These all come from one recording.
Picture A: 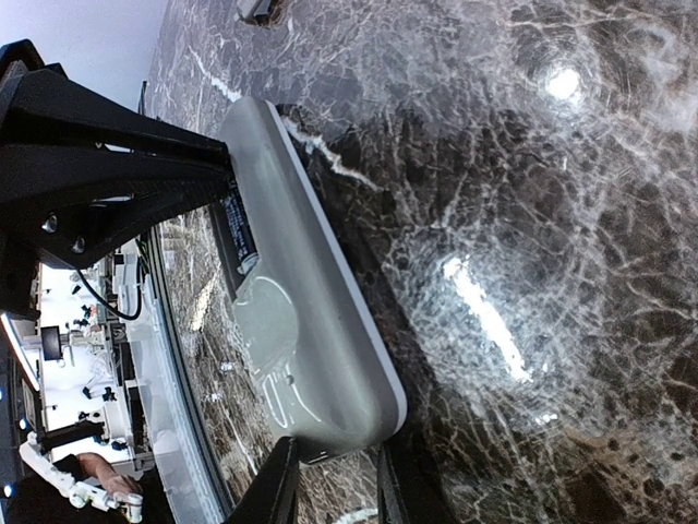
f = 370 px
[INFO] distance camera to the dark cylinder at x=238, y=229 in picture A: 11.9 cm
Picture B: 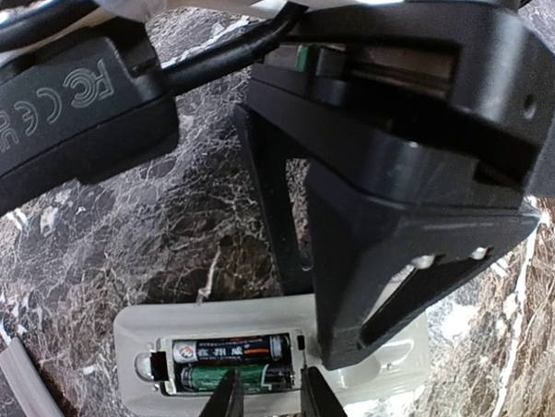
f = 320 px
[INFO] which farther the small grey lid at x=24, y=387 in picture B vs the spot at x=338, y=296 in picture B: the small grey lid at x=24, y=387 in picture B
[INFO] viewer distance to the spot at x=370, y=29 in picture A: 9.4 cm
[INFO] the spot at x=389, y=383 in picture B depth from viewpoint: 10.7 cm
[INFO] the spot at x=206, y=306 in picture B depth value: 11.8 cm
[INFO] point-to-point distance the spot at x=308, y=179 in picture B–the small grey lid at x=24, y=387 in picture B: 17.4 cm
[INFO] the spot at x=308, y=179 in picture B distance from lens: 5.6 cm
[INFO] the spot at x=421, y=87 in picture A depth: 8.2 cm
